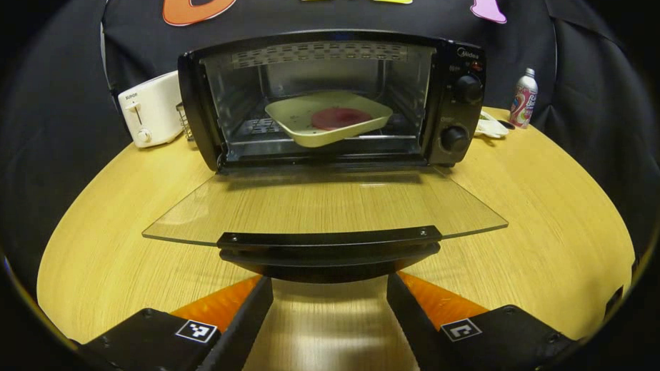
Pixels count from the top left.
Measure the pale plate located at (328, 117) to the white toaster located at (150, 110), straight line. I need it in m. Return JSON.
Answer:
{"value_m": 0.341}
Estimate the distance that separates the point at (313, 105) and the point at (456, 152). I need it in m. Return JSON.
Answer:
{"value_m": 0.197}
Am I right that the pale plate located at (328, 117) is closer to the camera than the point at (268, 38), or not? Return JSON.
Answer:
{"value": false}
